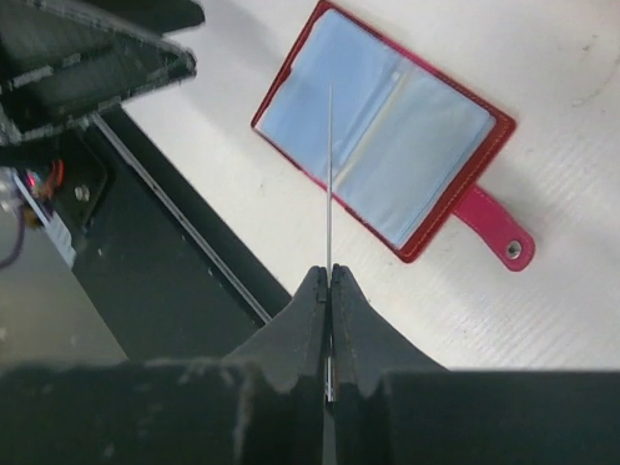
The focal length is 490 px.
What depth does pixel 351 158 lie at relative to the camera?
0.31 meters

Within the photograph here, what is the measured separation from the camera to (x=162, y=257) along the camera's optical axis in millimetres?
420

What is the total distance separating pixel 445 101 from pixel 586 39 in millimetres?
78

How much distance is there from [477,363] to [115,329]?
326 millimetres

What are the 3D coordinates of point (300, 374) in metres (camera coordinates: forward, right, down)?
(0.071, -0.001, 0.020)

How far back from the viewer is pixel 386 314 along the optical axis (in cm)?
31.0

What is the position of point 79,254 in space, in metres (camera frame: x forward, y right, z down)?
(0.480, -0.222, 0.021)

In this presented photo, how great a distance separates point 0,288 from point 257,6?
1.462ft

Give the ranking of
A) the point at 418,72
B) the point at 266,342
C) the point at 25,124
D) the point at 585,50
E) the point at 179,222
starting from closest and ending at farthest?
the point at 266,342
the point at 25,124
the point at 585,50
the point at 418,72
the point at 179,222

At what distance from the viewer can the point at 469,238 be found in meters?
0.28

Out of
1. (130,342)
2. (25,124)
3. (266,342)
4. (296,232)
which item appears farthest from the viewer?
(130,342)

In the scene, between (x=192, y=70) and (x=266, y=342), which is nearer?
(x=266, y=342)

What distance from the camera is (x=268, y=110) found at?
35.0 cm

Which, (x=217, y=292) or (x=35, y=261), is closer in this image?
(x=217, y=292)

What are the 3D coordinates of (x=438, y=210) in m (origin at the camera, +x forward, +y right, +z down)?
(0.283, 0.076, -0.013)

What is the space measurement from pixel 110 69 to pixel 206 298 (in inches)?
8.63

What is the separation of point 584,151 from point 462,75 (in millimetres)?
81

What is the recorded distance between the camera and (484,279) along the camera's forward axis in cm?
27.5

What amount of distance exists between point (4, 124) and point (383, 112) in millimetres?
199

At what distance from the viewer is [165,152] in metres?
0.42

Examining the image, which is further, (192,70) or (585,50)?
(585,50)

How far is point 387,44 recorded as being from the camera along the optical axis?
0.30 m

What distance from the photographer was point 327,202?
1.045 feet
